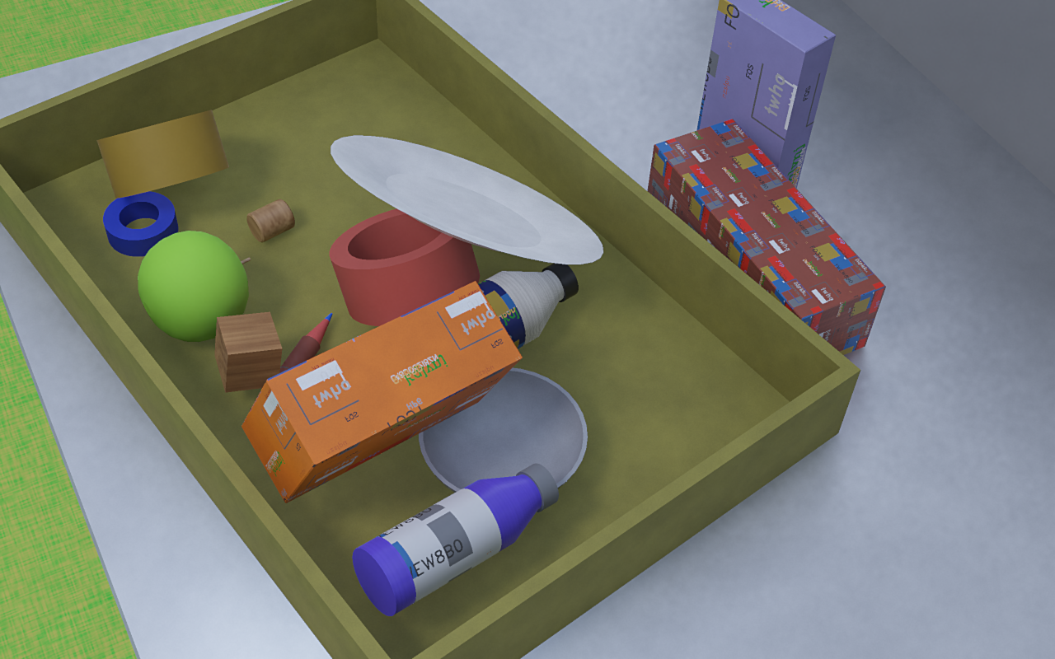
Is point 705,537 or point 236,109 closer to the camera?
point 705,537

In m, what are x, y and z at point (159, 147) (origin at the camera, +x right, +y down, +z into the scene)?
(-0.286, -0.141, 1.059)

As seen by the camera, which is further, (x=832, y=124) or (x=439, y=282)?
(x=832, y=124)

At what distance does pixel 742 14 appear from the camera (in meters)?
1.07

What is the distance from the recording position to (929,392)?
1.05m

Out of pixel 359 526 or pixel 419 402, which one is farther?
pixel 359 526

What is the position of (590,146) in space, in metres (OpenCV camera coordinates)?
(0.051, -0.149, 1.105)

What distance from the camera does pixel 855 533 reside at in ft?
3.15

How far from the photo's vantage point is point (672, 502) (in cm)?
88.8

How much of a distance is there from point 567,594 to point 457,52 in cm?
52.9

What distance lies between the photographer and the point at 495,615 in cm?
82.4

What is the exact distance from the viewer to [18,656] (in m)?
1.69

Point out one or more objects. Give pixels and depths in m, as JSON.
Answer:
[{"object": "block", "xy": [246, 351], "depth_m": 0.969}]

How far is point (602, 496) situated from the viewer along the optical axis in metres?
0.97

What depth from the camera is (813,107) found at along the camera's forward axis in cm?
110.9

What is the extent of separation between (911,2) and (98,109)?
745 mm

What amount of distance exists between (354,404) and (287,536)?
0.309ft

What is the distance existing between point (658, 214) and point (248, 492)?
0.39m
